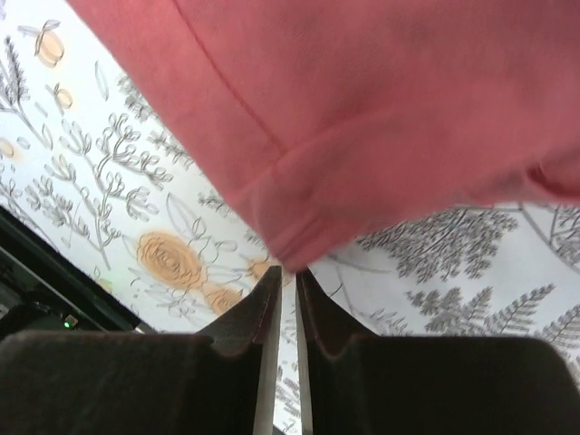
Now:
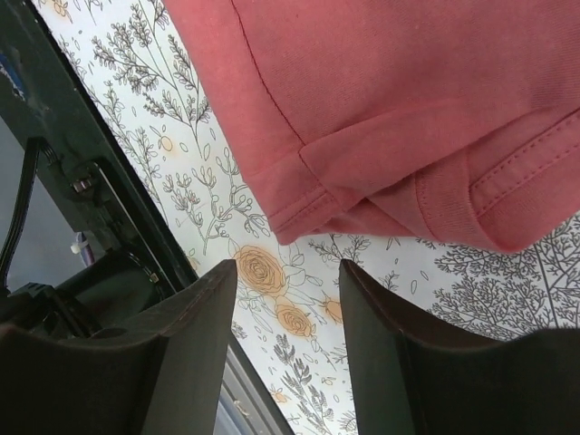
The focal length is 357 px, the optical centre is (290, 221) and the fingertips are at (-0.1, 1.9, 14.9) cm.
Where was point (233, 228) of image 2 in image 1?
[120, 221]
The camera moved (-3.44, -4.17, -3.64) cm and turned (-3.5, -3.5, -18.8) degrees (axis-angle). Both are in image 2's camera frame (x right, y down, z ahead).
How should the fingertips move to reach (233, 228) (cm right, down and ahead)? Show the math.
Same point in image 1: (120, 221)
Lens distortion: small
Without the rotation = (120, 221) rotated by (3.5, 3.5, 18.8) degrees = (157, 150)
Parallax in y = 150 − 228 = -78 px
Pixels from centre = 150 − 221 = -71 px
Depth = (focal length × move down − pixels from centre × move ahead) ÷ parallax = (357 × (-4.17) − (-71) × (-3.64)) ÷ (-78) = (-1488.69 − 258.44) ÷ (-78) = -1747.13 ÷ (-78) = 22.4 cm
Right of the camera = (x − centre x) × depth ÷ focal length = (233 − 290) × 22.4 ÷ 357 = -3.6 cm
Down from the camera = (y − centre y) × depth ÷ focal length = (228 − 221) × 22.4 ÷ 357 = 0.4 cm
From the fingertips = (right, down, depth) − fingertips = (-3.6, 0.4, 22.4) − (-0.1, 1.9, 14.9) = (-3.5, -1.5, 7.5) cm
If I closed now, would that point be between the fingertips? no
